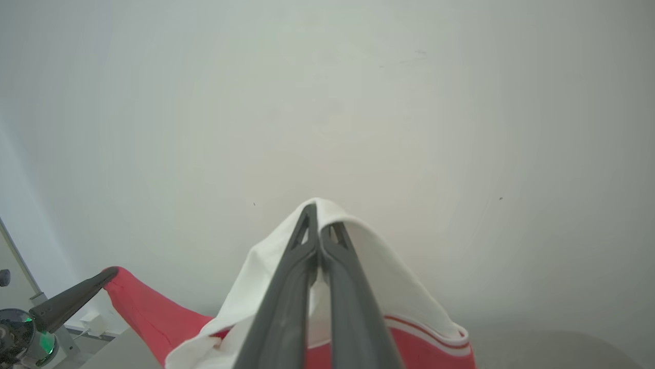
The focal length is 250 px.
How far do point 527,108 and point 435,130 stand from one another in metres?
0.169

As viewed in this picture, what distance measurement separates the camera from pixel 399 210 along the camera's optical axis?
0.579 meters

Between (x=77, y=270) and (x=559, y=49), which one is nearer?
(x=559, y=49)

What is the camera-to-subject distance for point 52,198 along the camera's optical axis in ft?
2.757

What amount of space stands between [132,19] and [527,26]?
0.866 meters

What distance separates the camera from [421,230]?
1.888 feet

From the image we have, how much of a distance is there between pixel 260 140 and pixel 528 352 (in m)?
0.687

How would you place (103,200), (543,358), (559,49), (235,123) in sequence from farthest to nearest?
(103,200) > (235,123) > (559,49) > (543,358)

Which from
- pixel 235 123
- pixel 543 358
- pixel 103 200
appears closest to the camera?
pixel 543 358

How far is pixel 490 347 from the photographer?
0.417m

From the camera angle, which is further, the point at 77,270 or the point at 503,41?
the point at 77,270

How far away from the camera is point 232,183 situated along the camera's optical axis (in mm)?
671

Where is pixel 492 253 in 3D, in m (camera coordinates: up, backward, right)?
(-0.155, -0.545, 0.369)

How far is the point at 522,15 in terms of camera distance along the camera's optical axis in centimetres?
45.6

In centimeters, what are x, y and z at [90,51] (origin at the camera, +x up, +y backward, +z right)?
(35.7, -67.4, -63.4)

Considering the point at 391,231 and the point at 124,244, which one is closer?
the point at 391,231

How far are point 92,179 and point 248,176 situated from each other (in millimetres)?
559

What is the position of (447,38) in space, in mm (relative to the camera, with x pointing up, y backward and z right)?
(277, -493, 228)

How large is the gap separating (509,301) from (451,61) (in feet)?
1.786

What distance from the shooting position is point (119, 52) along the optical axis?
25.84 inches

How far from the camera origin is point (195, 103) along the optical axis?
0.646m

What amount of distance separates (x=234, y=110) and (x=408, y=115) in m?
0.407

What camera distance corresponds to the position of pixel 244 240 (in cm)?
70.0
